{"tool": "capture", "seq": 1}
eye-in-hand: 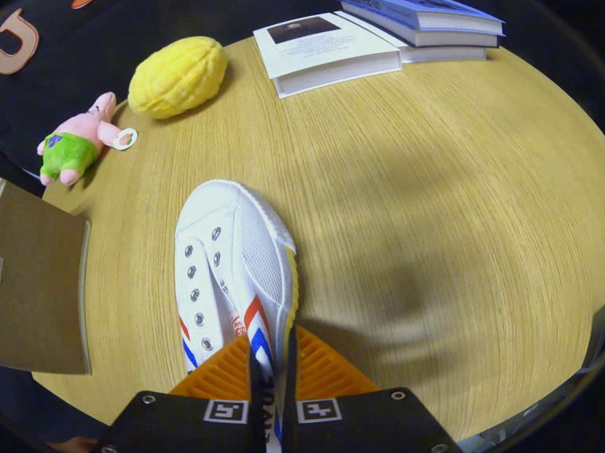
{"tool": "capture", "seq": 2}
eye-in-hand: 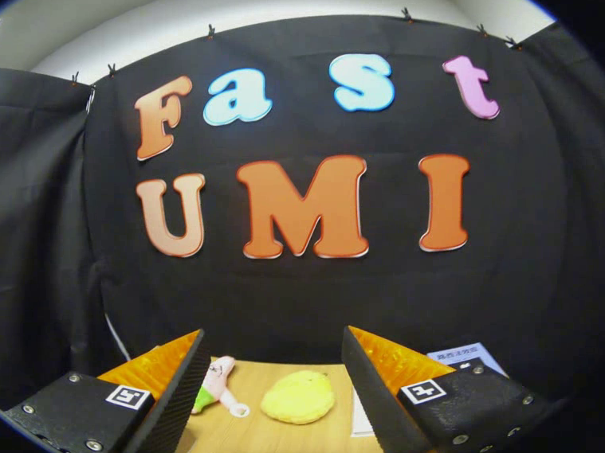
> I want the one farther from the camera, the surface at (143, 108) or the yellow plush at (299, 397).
Probably the surface at (143, 108).
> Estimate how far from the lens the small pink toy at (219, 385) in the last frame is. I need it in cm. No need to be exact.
I'd estimate 51 cm.
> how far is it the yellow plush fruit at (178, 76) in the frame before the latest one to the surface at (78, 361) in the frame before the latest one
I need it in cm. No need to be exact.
It comes to 43 cm.
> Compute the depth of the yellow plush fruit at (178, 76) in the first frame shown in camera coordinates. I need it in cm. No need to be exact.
The camera is 25 cm from the yellow plush fruit at (178, 76) in the first frame shown.
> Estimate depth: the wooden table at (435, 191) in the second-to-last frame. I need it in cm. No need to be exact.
The depth is 18 cm.
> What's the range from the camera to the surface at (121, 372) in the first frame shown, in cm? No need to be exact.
Depth: 19 cm.
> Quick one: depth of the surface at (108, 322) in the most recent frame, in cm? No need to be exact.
Depth: 84 cm.
